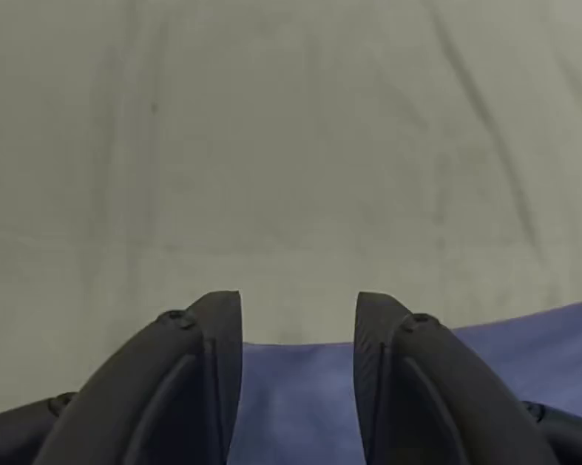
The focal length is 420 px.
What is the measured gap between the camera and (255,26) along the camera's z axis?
24.5cm

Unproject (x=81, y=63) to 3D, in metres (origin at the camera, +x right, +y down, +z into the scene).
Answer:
(-0.117, -0.087, 0.199)

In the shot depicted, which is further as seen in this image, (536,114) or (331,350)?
(536,114)

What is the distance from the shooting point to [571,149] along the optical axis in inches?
10.75

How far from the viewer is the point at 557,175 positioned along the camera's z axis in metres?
0.25

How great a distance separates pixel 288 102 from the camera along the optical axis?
22.2cm

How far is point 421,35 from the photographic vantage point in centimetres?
28.6

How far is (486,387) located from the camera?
77 mm

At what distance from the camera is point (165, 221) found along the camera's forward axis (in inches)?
6.95

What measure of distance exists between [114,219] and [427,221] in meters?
0.15

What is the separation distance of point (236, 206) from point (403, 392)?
124 millimetres

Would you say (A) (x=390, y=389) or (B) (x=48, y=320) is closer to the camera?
(A) (x=390, y=389)

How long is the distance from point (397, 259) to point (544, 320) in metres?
0.09

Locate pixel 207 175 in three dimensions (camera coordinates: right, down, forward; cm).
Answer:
(-3.9, -2.5, 19.1)

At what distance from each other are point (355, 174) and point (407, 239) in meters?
0.04

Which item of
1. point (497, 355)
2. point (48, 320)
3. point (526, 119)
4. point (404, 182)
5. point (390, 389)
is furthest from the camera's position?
point (526, 119)

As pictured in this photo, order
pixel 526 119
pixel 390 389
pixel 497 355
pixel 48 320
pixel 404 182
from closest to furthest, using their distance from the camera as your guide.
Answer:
pixel 390 389, pixel 48 320, pixel 497 355, pixel 404 182, pixel 526 119

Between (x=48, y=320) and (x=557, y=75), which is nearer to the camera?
(x=48, y=320)

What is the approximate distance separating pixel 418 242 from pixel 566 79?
0.890 feet

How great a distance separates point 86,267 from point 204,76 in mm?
121

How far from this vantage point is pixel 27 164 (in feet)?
0.55

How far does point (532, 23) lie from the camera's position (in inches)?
14.17

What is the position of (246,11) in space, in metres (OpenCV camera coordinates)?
(-0.031, -0.144, 0.249)
